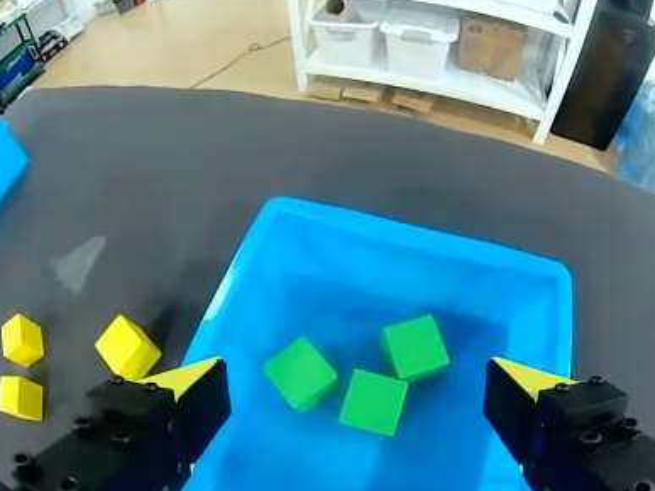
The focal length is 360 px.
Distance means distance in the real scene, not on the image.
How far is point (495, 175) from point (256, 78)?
167.5cm

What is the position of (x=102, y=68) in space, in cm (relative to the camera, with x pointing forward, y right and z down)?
(210.4, -177.7, -132.0)

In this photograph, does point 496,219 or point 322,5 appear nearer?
point 496,219

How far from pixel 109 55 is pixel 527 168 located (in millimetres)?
3169

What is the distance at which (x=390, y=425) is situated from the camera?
158 mm

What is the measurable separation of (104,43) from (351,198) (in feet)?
11.57

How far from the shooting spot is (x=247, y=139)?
13.13 inches

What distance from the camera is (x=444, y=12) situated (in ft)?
3.90

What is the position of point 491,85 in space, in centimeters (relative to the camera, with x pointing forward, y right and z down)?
(125.7, 66.0, -66.5)

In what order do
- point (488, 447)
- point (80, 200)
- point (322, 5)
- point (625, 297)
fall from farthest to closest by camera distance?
point (322, 5) > point (80, 200) > point (625, 297) > point (488, 447)

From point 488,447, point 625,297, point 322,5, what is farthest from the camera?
point 322,5

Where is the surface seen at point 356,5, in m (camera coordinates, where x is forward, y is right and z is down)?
(1.143, 0.083, -0.913)

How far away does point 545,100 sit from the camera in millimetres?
1186

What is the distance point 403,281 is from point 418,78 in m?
1.35

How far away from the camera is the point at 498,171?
0.28 meters

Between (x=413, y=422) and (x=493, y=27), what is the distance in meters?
1.43

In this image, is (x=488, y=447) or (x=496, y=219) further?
(x=496, y=219)

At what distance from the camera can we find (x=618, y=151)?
1.15 m

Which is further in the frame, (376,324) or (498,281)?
(376,324)

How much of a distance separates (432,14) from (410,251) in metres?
1.42

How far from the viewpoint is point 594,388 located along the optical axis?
0.07 m

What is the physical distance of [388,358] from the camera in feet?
0.62

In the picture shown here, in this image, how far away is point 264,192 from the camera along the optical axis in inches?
11.60
